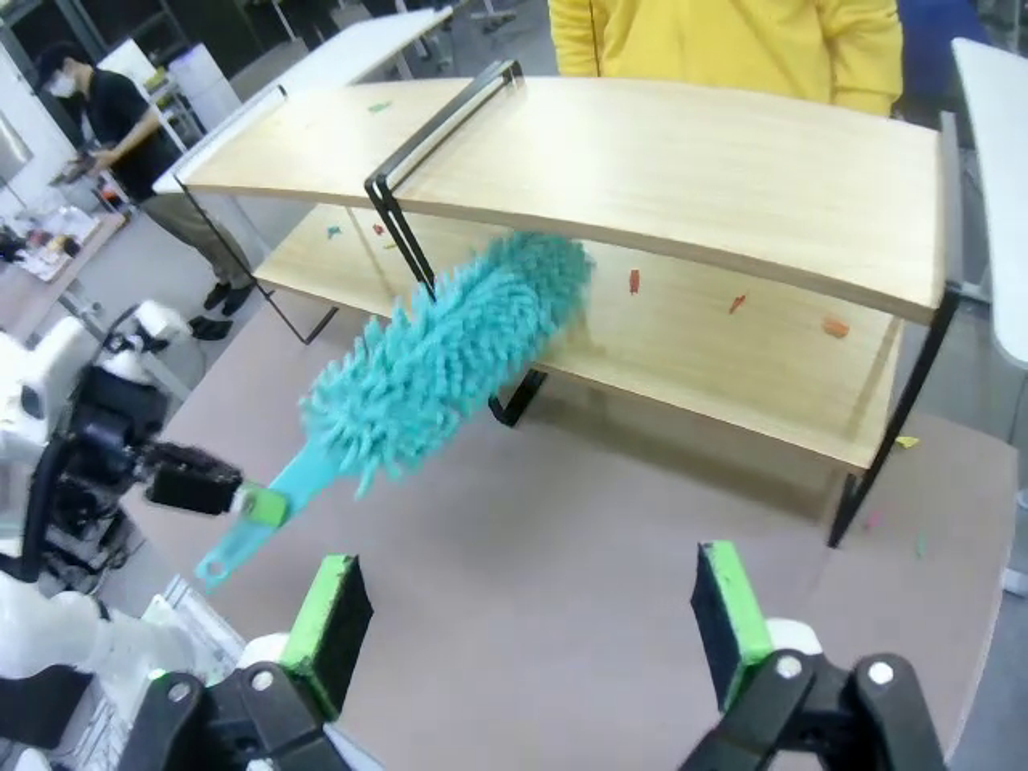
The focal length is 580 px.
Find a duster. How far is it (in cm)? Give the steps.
Position in the image: (452, 344)
Opposite edges: (342, 358), (428, 453)
Size in the image = √((428 − 342)² + (453 − 358)²) = 128 px
Physical size ≈ 10.0 cm
Distance = focal length × physical size ÷ size in the image = 580 × 10.0 ÷ 128 = 45.3 cm
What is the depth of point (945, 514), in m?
0.479
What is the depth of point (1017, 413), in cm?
104.7
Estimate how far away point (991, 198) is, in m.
0.650
